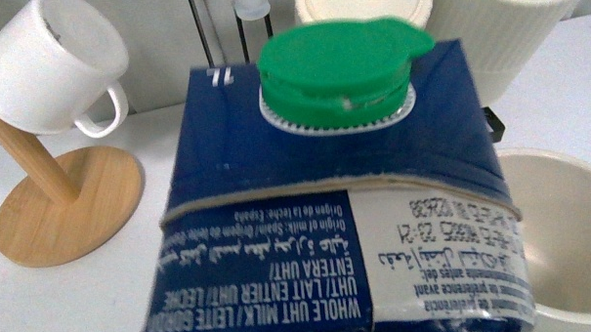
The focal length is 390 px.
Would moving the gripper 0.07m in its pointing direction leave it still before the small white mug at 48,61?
yes
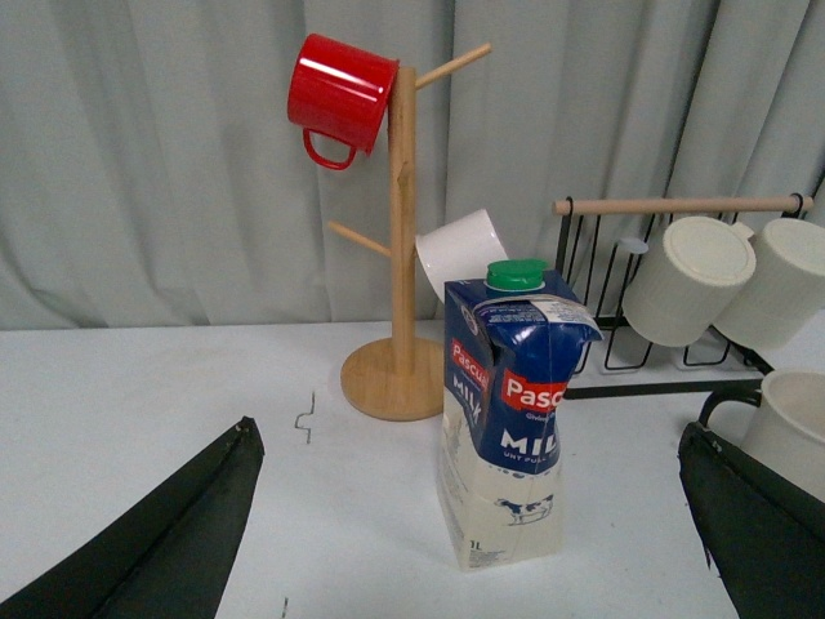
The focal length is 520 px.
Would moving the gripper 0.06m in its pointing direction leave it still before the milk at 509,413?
yes
